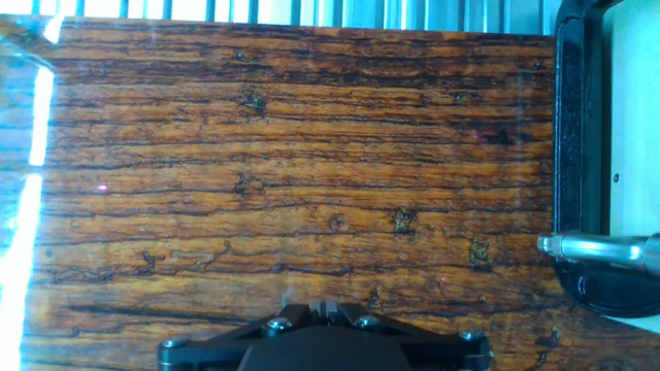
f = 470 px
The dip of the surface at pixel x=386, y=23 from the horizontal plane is 0 deg.
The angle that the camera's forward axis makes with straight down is 4 deg.
